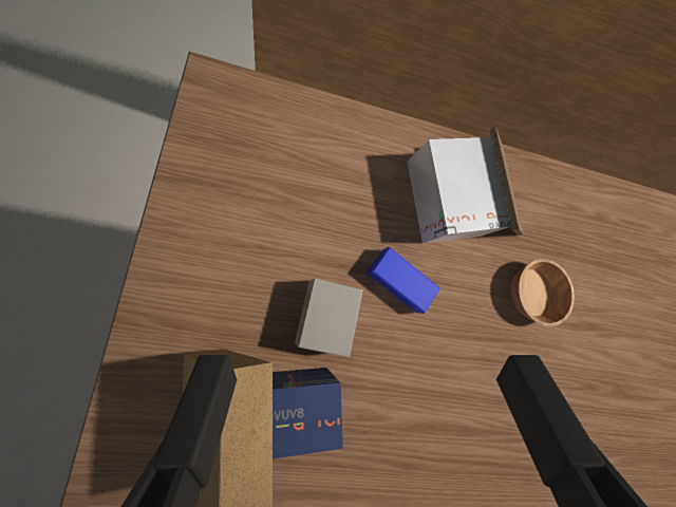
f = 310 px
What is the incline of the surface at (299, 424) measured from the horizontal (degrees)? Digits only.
0
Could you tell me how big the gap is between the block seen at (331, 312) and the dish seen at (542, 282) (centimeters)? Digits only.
16.3
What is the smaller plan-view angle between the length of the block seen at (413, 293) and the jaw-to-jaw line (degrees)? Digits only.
37
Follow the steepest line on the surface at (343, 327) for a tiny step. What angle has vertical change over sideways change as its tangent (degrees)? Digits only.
0
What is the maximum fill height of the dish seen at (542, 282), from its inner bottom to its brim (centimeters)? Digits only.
1.7
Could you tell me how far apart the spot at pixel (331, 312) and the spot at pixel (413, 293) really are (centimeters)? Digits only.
8.0
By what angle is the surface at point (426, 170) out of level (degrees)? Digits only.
90
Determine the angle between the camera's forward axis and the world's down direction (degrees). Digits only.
16
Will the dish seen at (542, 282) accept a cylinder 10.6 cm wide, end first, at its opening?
no
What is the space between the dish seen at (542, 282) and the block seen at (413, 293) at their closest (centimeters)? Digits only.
8.4
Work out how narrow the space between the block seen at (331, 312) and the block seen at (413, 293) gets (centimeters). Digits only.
2.0
